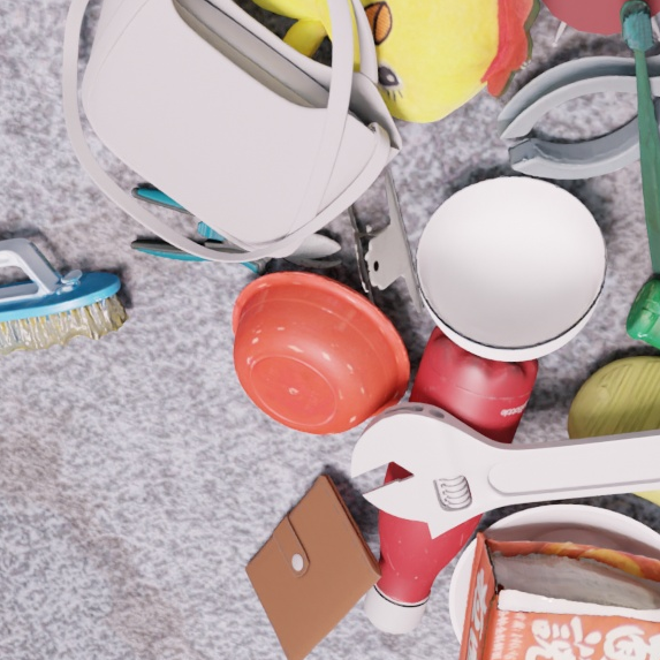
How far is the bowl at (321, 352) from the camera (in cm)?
69.6
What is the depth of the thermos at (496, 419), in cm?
71.7
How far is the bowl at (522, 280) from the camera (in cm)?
64.9
